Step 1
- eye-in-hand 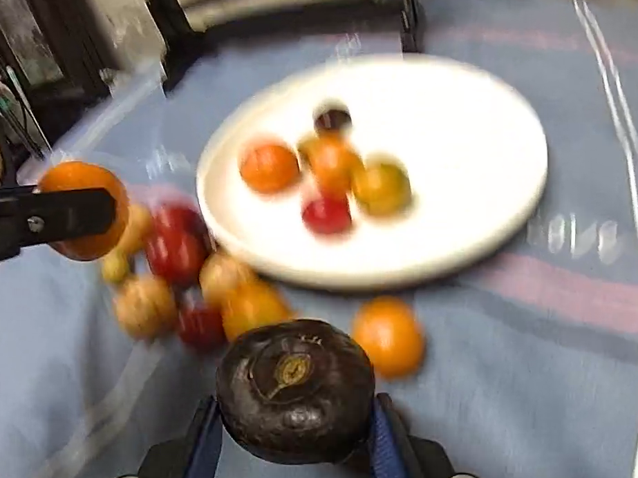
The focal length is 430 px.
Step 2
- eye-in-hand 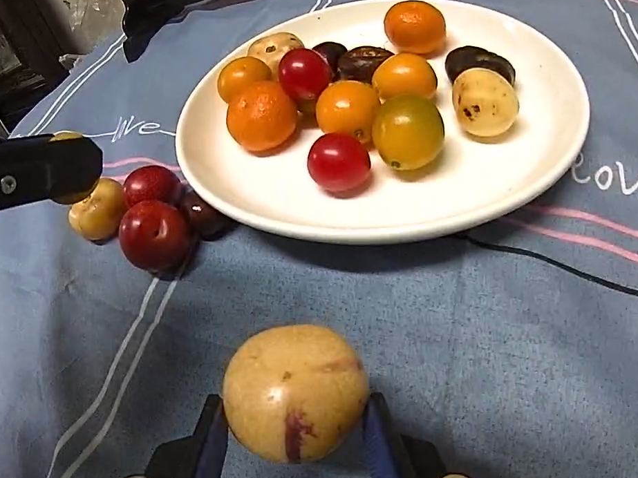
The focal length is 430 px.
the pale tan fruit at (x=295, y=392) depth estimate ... 4.0 inches.
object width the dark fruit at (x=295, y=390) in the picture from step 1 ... 1.7 inches.
